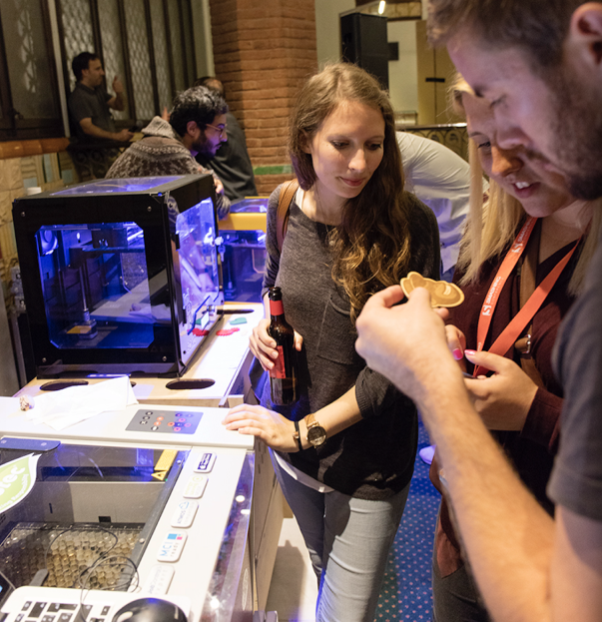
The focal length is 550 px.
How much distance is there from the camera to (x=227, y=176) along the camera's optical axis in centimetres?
407

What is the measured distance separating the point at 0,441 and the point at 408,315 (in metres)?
0.96

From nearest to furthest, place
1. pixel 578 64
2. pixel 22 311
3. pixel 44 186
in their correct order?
pixel 578 64
pixel 22 311
pixel 44 186

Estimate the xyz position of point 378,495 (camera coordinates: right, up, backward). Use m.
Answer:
(0.19, -0.45, -1.34)

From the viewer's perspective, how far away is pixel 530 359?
1064 millimetres

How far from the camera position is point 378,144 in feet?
4.64

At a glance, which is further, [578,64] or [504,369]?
[504,369]

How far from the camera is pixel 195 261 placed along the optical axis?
6.69 ft

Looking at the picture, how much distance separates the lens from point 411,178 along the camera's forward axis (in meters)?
2.74

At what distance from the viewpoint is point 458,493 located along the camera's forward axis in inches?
23.3

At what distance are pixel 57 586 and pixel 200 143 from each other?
2.80 metres

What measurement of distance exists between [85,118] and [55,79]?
36 cm

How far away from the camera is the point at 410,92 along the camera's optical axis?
804 cm

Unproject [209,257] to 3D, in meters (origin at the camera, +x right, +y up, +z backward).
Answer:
(-0.37, 0.22, -2.22)

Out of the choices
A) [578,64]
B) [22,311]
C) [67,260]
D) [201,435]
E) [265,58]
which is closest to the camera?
[578,64]

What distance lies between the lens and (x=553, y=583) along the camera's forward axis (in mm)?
511

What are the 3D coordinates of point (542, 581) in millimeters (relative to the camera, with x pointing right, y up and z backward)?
(237, -266, -536)

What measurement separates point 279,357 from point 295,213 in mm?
406

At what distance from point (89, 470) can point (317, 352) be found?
59cm

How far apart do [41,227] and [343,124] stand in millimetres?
952

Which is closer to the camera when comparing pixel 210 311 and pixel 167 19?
pixel 210 311

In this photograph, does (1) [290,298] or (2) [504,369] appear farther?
(1) [290,298]

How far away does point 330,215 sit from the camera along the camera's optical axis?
1.45 meters
